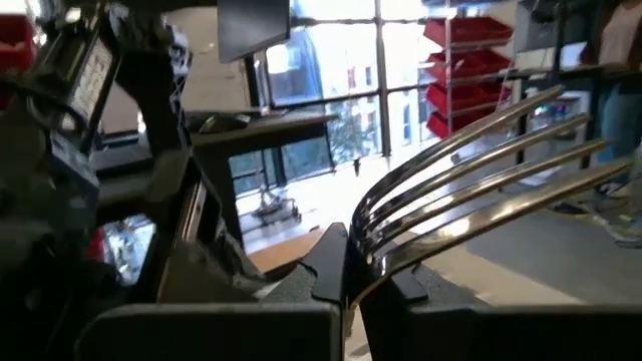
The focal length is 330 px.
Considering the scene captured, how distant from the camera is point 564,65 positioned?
95.08 inches

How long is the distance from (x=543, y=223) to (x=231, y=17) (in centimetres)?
238.7

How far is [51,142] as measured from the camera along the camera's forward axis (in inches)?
6.99

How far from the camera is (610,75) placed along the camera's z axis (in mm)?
2291

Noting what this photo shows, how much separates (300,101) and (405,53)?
1458mm

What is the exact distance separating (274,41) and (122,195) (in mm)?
554

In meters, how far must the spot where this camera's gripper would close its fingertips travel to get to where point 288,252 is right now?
0.563

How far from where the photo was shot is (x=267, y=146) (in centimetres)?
87.9

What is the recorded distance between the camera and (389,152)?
4254 millimetres

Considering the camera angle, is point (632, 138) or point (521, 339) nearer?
point (521, 339)

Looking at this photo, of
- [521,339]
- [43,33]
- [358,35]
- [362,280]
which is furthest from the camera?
[358,35]

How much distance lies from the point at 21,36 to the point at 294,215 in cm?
215.3

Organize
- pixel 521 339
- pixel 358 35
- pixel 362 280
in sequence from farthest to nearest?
1. pixel 358 35
2. pixel 362 280
3. pixel 521 339

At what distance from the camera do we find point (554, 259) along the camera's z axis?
6.193ft

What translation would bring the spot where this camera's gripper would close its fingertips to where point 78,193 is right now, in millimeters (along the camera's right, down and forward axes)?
(-145, -12, 69)

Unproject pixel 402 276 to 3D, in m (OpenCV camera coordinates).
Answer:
(0.017, 0.020, 0.069)

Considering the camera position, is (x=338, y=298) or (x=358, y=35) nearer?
(x=338, y=298)

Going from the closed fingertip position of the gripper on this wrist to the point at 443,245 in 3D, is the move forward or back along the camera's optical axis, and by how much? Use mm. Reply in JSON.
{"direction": "back", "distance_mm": 35}

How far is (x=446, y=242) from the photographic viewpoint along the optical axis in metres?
0.074

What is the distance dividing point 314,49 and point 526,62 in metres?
2.100

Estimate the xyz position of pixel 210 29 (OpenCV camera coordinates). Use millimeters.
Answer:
(-936, -1292, 2739)

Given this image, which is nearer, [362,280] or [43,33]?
[362,280]

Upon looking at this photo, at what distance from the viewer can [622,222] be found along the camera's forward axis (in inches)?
86.00

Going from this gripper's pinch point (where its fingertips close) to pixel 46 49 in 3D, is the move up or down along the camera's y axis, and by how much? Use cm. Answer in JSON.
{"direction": "up", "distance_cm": 11.1}

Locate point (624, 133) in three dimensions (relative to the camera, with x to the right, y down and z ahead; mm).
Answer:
(2309, -365, 2444)

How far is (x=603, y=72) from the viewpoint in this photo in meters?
2.275

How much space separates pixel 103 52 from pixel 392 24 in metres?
4.133
